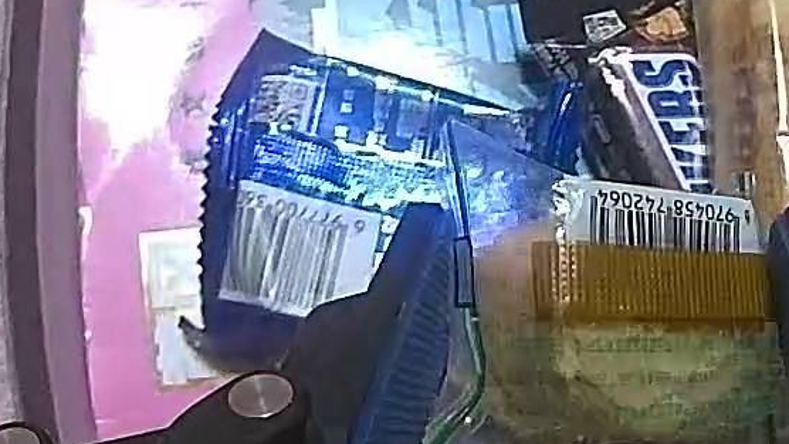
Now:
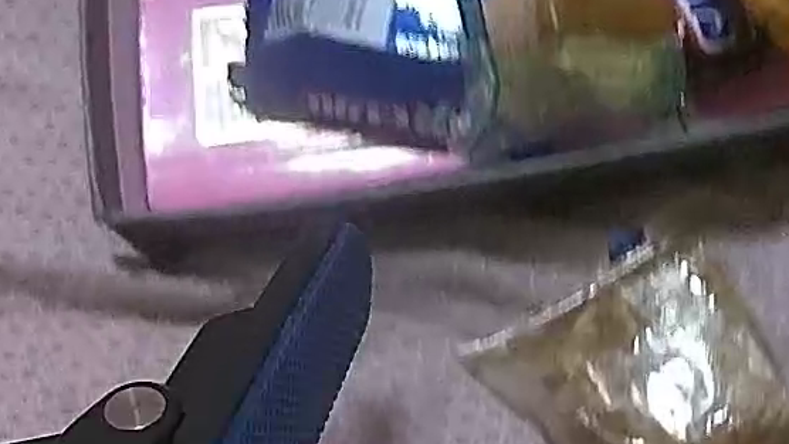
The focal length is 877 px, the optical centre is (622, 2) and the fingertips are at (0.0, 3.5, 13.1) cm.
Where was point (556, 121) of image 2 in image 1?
[565, 430]
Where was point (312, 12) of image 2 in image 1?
[274, 280]
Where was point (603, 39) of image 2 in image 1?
[631, 330]
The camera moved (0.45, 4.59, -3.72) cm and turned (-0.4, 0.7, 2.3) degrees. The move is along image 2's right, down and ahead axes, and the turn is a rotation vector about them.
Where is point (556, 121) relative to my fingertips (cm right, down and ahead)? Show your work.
In image 1: (565, 430)
Lens distortion: too large to triangulate
Estimated depth ≈ 16.8 cm
Right of the camera = (x − centre x) × depth ÷ focal length = (556 − 622) × 16.8 ÷ 877 = -1.3 cm
Down from the camera = (y − centre y) × depth ÷ focal length = (121 − 2) × 16.8 ÷ 877 = 2.3 cm
Offset = (right, down, depth) − fingertips = (-1.3, 2.3, 16.8) − (0.0, 3.5, 13.1) = (-1.3, -1.2, 3.7) cm
Would the fingertips close on that exact spot? no
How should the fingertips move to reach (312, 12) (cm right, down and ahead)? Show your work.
In image 1: (274, 280)
Lens distortion: too large to triangulate
Estimated depth ≈ 16.9 cm
Right of the camera ≈ -6.2 cm
Down from the camera ≈ 0.2 cm
Offset = (right, down, depth) − fingertips = (-6.2, 0.2, 16.9) − (0.0, 3.5, 13.1) = (-6.2, -3.3, 3.8) cm
Would the fingertips close on that exact spot? no
